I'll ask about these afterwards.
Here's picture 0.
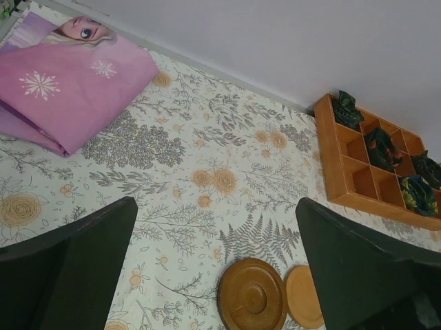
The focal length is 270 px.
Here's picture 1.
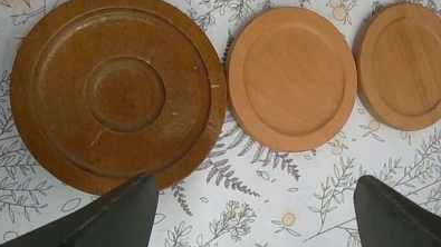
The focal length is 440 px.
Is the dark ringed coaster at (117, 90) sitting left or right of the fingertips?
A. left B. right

A

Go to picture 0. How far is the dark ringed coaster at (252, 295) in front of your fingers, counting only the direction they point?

0.8 in

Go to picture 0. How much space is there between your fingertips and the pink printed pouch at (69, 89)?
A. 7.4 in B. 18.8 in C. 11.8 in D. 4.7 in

C

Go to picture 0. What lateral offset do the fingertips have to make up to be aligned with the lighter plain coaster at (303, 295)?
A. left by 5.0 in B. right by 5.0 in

B

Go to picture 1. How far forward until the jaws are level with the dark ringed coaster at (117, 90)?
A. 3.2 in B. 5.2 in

A

